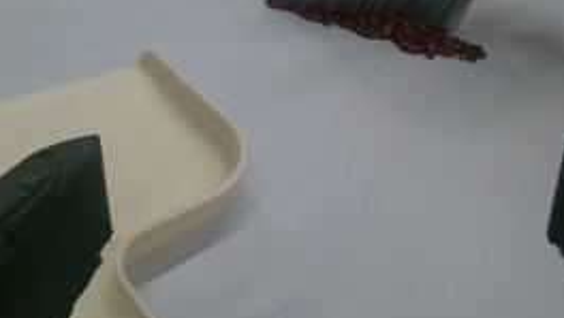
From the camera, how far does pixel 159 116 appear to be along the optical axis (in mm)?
219

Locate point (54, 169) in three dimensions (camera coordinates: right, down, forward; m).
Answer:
(-0.037, 0.002, 0.076)

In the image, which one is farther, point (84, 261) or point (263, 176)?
point (263, 176)

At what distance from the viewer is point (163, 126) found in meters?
0.215

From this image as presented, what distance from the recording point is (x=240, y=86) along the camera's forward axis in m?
0.253

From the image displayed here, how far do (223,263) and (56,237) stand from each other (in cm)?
10.3

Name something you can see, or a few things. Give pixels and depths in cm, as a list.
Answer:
- dustpan (41, 122): 19.9 cm
- beans (383, 24): 33.8 cm

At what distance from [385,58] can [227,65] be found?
113 mm

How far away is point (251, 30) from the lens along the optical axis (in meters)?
0.302

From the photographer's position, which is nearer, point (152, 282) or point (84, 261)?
point (84, 261)

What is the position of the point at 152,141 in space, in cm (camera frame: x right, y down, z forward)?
(-5.8, -0.8, 20.6)

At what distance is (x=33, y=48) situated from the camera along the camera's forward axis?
0.780 ft

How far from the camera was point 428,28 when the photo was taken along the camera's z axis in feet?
1.147

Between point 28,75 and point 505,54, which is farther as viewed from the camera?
point 505,54

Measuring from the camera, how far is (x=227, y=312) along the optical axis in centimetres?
15.7

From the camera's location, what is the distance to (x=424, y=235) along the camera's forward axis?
0.665ft

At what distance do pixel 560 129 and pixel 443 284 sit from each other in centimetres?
17.6

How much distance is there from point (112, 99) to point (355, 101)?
13.3 cm
